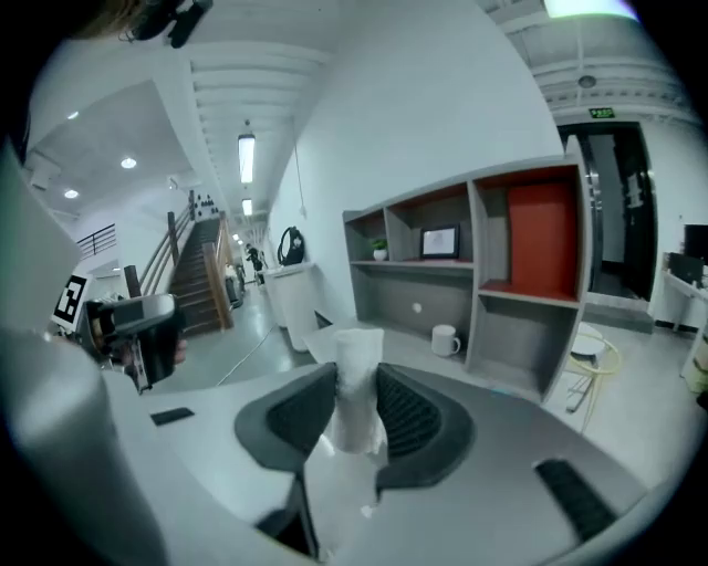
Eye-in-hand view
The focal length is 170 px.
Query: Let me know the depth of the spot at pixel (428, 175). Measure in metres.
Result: Roughly 0.539 metres.
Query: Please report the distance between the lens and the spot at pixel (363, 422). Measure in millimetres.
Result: Around 104 millimetres.
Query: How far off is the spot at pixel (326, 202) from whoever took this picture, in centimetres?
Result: Its depth is about 126.8 centimetres.
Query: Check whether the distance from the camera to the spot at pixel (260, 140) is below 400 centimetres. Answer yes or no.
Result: Yes
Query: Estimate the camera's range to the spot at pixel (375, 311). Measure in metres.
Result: The camera is 1.006 metres from the spot at pixel (375, 311).
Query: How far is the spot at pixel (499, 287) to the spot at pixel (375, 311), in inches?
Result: It comes to 28.1 inches.
